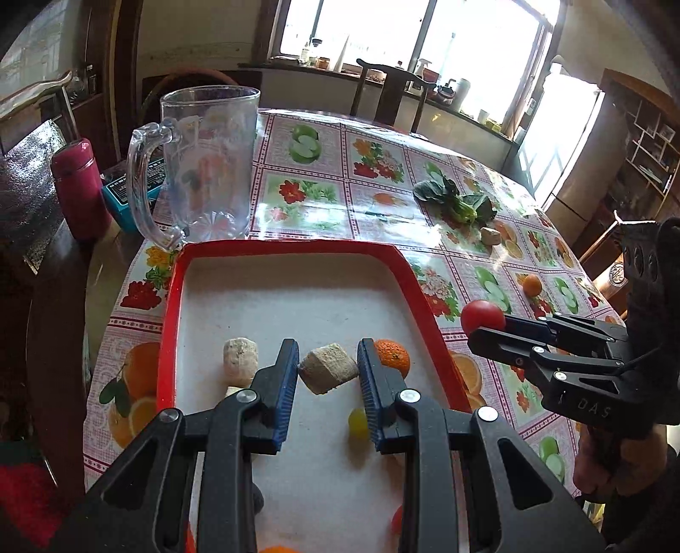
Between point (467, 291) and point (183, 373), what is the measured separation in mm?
307

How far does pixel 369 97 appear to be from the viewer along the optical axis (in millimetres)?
1202

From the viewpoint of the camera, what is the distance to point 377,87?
1163 mm

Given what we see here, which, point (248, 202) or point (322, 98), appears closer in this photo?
point (248, 202)

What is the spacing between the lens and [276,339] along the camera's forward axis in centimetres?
19.6

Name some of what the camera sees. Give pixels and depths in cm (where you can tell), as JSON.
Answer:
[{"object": "red-rimmed tray", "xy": [293, 247], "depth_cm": 23.3}, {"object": "fruit-print tablecloth", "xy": [340, 179], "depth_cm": 36.0}, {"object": "leafy green vegetable", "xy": [459, 200], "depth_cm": 37.5}, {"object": "red tomato", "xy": [481, 316], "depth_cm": 14.9}, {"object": "clear glass pitcher", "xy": [208, 166]}, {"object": "green grape", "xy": [358, 422], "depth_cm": 15.1}]

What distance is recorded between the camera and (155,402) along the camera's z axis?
141 millimetres

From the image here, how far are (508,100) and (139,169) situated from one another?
2.180 meters

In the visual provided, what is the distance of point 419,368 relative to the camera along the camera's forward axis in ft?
0.671

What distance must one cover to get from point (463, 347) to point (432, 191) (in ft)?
0.902

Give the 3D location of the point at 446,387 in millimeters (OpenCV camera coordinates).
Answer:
(97, 88, 183)

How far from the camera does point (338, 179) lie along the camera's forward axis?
1.178 ft

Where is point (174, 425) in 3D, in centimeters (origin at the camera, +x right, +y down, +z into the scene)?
(-4.6, 4.5, 6.1)

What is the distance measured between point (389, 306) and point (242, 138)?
0.195m

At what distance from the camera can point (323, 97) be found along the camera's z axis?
4.073 ft

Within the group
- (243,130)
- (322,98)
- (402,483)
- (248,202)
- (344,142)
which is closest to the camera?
(402,483)

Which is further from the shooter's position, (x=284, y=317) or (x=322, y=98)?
(x=322, y=98)

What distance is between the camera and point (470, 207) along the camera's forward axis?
0.362m
